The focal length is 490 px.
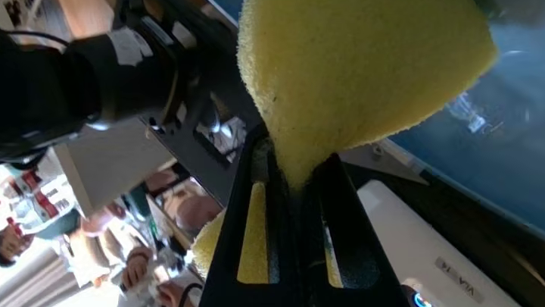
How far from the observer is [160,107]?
473mm

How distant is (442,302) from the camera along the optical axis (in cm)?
34.1

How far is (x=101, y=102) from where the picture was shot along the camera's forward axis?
41.5 cm

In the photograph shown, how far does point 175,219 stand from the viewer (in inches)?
79.10

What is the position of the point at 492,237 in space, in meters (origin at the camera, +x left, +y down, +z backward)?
(-0.178, 0.068, -0.406)

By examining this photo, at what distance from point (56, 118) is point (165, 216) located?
1674 mm

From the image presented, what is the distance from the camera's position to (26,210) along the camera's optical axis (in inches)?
62.75

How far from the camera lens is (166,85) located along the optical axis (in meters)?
0.460

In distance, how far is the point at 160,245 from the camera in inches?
79.84

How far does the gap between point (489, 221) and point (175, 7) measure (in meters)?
0.340

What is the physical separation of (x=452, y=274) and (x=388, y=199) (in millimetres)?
70

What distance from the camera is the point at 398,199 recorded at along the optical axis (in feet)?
1.268

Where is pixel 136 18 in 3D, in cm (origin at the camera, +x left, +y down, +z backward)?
(13.3, -13.1, -46.6)

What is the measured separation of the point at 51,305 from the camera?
406.7 centimetres

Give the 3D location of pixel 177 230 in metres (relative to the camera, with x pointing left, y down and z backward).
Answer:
(0.387, 0.309, -1.945)
